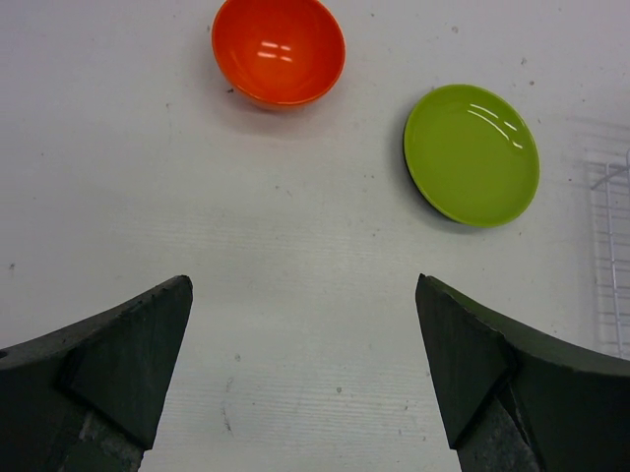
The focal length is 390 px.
Suppose the green plate located at (471,154) and a cup placed at the exact middle of the image trade positions. Which way does the green plate located at (471,154) travel, left or right?

left

Starting from the middle of the photo, should the arm slide right or left to touch the green plate located at (471,154)?

right

